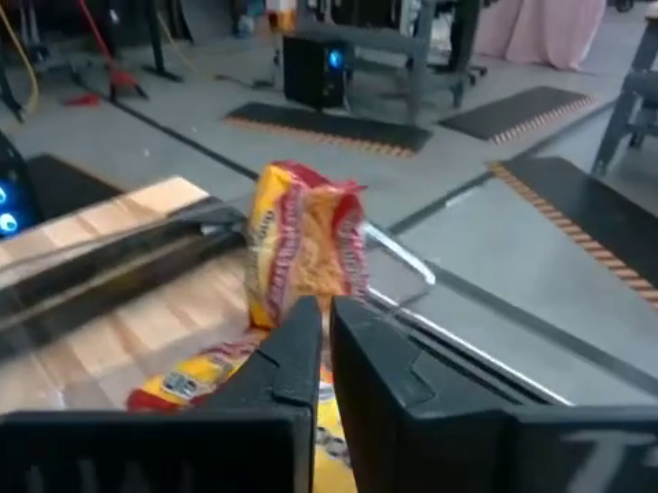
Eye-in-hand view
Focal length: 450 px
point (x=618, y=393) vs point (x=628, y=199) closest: Point (x=618, y=393).
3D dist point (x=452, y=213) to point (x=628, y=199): 90 centimeters.
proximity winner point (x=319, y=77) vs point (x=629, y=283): Point (x=629, y=283).
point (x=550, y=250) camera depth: 194 centimeters.
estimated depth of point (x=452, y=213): 217 centimeters.
